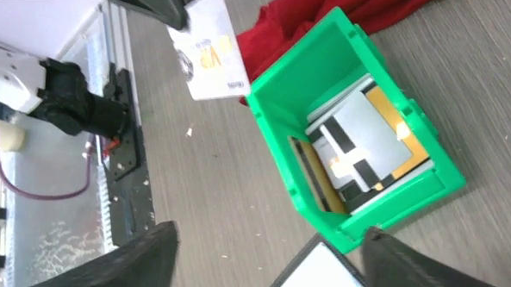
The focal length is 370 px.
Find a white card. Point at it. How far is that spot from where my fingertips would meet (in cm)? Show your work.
Where the fingertips would meet: at (268, 233), depth ≈ 14.9 cm
White card: at (208, 47), depth ≈ 21.8 cm
Forward = object depth - fingertip depth = 21.8 - 14.9 = 6.9 cm
Right of the fingertips ≈ -3.7 cm
Down from the fingertips ≈ -10.0 cm
Distance = √(forward² + right² + down²) = √(6.9² + (-3.7)² + (-10.0)²) = 12.7 cm
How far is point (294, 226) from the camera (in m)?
0.407
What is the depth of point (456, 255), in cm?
31.0
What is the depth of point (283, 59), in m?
0.353
